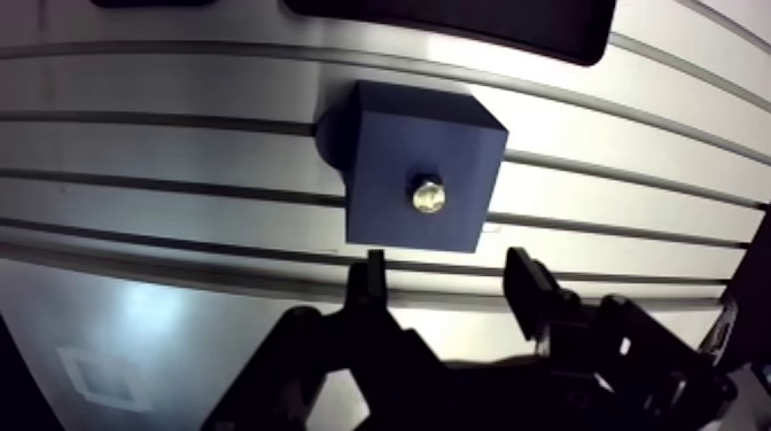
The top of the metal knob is 8 centimeters above the table.
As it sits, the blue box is 7 centimeters tall.
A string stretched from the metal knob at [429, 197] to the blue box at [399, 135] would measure 3 centimeters.
